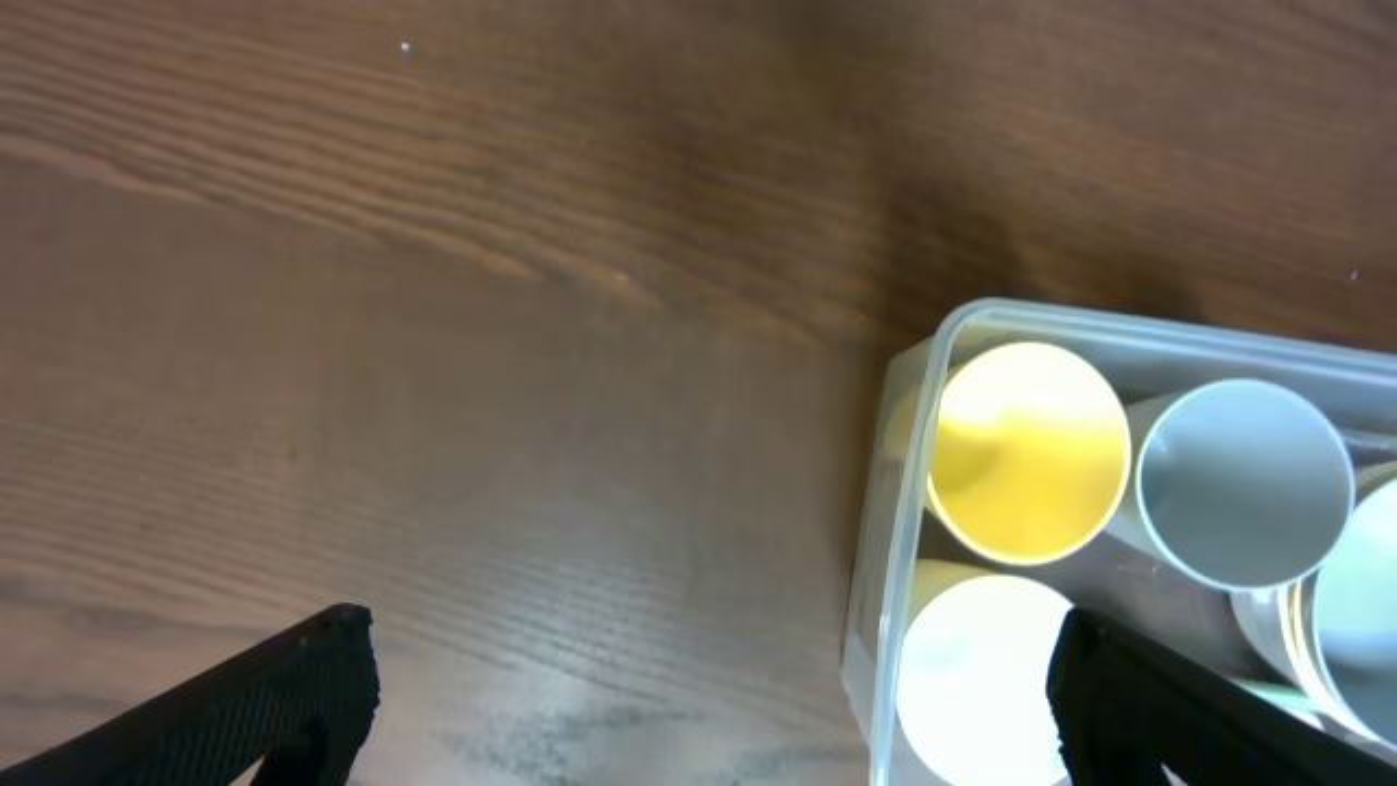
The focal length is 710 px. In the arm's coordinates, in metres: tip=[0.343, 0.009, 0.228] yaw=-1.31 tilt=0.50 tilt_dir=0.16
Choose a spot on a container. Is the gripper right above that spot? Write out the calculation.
Container: pixel (1157, 356)
Going straight down, the gripper lands at: (673, 488)
Gap right in the picture ~ 0.177 m
Gap up in the picture ~ 0.056 m
Picture right, in the arm's axes = (cos(yaw), sin(yaw)) = (cos(-1.31), sin(-1.31)) = (0.258, -0.966)
Picture up, in the arm's axes = (-sin(yaw), cos(yaw)) = (0.966, 0.258)
Move = gap right * picture right + gap up * picture up = 0.177 * (0.258, -0.966) + 0.056 * (0.966, 0.258) = (0.100, -0.157) m
Goal = tip + move = (0.343, 0.009) + (0.100, -0.157) = (0.443, -0.148) m
Length of the move = sqrt(0.100**2 + (-0.157)**2) = 0.186 m
Lined up (within 0.02 m)? 0.186 >= 0.02, so no
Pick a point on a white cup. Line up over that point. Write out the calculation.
White cup: pixel (1238, 494)
Going straight down, the gripper lands at: (673, 488)
Gap right in the picture ~ 0.228 m
Gap up in the picture ~ 0.004 m
Picture right, in the arm's axes = (cos(yaw), sin(yaw)) = (cos(-1.31), sin(-1.31)) = (0.258, -0.966)
Picture up, in the arm's axes = (-sin(yaw), cos(yaw)) = (0.966, 0.258)
Move = gap right * picture right + gap up * picture up = 0.228 * (0.258, -0.966) + 0.004 * (0.966, 0.258) = (0.063, -0.219) m
Goal = tip + move = (0.343, 0.009) + (0.063, -0.219) = (0.406, -0.210) m
Length of the move = sqrt(0.063**2 + (-0.219)**2) = 0.228 m
Lined up before the move (within 0.02 m)? 0.228 >= 0.02, so no
